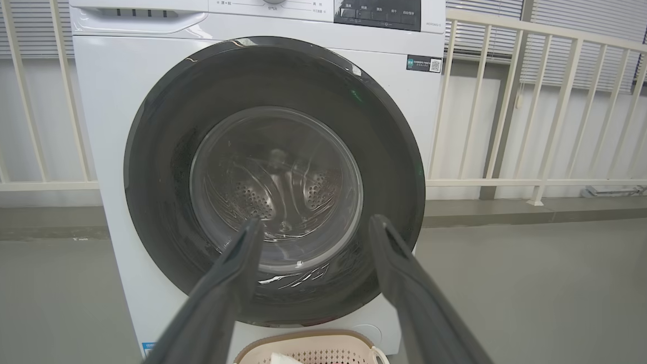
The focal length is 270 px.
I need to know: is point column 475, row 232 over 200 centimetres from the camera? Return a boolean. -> False
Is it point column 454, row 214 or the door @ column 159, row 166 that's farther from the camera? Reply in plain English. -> Farther: point column 454, row 214
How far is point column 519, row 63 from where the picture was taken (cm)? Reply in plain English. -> 154 centimetres.
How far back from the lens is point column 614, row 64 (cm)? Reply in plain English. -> 156 centimetres or so.
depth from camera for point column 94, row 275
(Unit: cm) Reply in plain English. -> 97 centimetres or so.
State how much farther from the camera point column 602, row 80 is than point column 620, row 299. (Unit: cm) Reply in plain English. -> 67 centimetres more distance.
